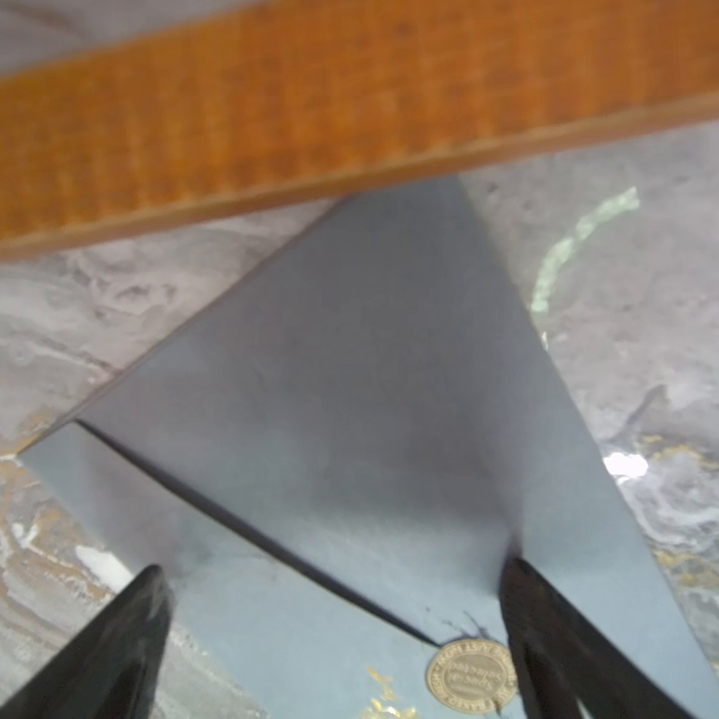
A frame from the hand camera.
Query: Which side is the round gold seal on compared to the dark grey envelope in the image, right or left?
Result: right
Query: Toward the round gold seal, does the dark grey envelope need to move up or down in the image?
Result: down
